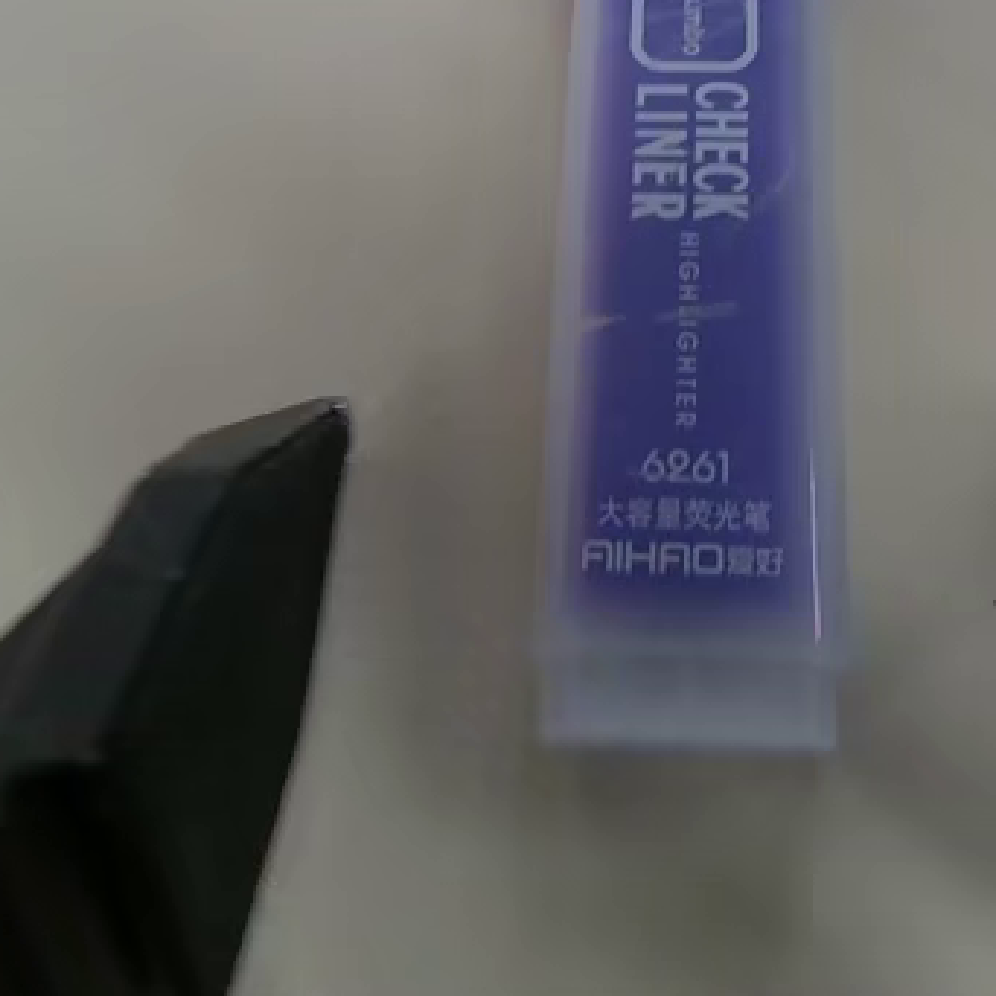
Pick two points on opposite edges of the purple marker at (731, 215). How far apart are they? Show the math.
Actual span ~ 2.3 cm
Edges: (562, 209), (827, 219)
Apparent span = sqrt((827 - 562)**2 + (219 - 209)**2) = 265 px
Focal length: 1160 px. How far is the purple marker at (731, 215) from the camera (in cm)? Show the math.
Distance from the camera = focal length * actual span / apparent span = 1160 * 2.3 / 265 = 10.1 cm
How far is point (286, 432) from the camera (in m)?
0.091
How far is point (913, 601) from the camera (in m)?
0.096
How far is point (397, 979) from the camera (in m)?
0.086
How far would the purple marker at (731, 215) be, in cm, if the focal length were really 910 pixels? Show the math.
Distance from the camera = focal length * actual span / apparent span = 910 * 2.3 / 265 = 7.9 cm
